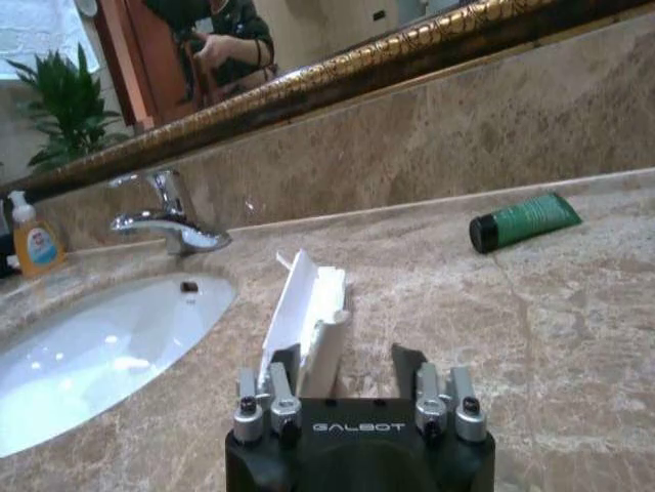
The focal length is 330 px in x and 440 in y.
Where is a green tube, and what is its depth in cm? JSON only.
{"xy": [524, 220], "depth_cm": 31.1}
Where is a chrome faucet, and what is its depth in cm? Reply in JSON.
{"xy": [170, 213], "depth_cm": 56.1}
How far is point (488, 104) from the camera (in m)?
0.42
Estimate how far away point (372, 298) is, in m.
0.30
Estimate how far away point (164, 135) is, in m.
0.65
